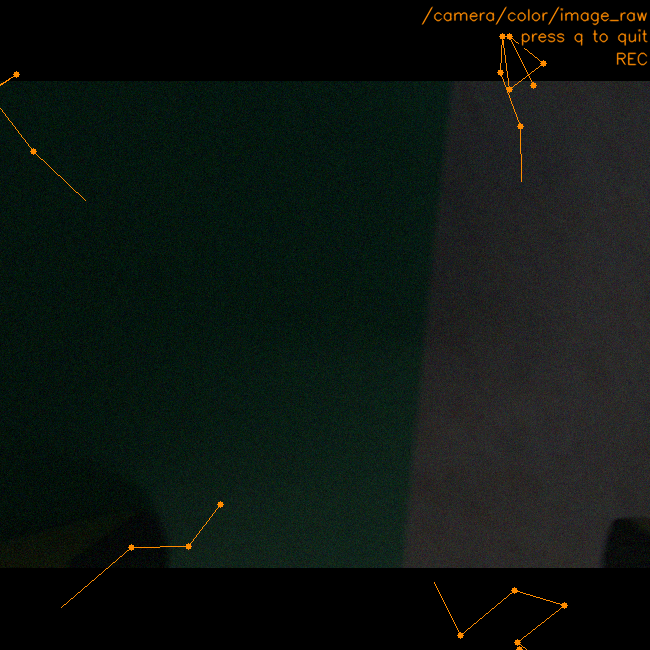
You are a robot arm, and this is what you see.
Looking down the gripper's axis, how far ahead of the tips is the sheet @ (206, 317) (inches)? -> about 0.7 in
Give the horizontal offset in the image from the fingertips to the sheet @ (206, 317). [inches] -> 1.3 in to the left
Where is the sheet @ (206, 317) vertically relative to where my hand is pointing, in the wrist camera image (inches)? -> 1.6 in up
